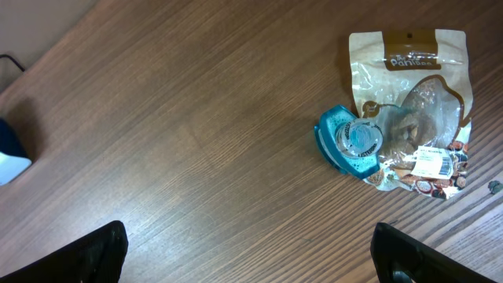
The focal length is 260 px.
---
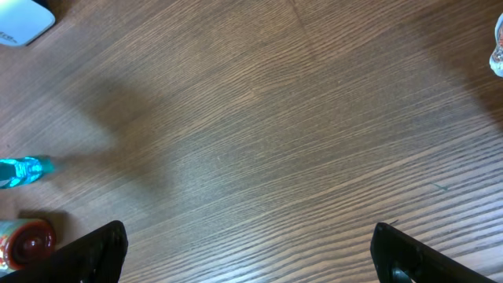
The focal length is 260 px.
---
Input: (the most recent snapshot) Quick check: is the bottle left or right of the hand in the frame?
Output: left
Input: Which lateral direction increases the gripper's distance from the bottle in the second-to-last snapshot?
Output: left
